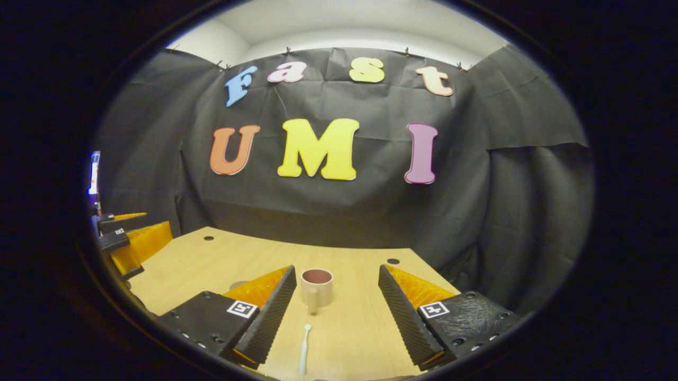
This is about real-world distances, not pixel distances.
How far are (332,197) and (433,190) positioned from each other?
1.530 feet

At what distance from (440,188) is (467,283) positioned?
656mm

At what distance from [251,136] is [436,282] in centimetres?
106.2

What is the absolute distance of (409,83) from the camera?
2.238ft

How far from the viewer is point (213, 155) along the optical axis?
0.706m

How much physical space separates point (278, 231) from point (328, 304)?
48.9 cm

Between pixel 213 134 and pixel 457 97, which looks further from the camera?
pixel 213 134

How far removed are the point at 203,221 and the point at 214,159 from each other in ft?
1.363

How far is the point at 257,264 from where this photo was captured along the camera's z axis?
503 mm

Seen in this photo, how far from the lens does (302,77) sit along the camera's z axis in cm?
71.3

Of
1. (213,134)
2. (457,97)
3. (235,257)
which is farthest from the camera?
(213,134)

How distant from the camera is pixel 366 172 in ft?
2.359

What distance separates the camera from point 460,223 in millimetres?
687

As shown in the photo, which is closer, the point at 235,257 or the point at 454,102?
the point at 235,257

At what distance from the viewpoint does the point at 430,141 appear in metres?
0.666

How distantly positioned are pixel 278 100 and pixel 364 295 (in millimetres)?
1023

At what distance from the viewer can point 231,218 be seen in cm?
72.3

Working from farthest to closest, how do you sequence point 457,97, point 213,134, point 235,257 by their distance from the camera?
point 213,134, point 457,97, point 235,257

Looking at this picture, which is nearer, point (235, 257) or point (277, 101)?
point (235, 257)

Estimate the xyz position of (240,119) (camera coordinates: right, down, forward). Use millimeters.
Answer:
(-545, -464, 707)

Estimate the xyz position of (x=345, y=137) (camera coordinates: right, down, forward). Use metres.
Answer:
(0.021, -0.293, 0.719)

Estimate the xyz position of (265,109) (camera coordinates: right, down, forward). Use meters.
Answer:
(-0.390, -0.500, 0.707)

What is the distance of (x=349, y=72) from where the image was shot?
0.706 m
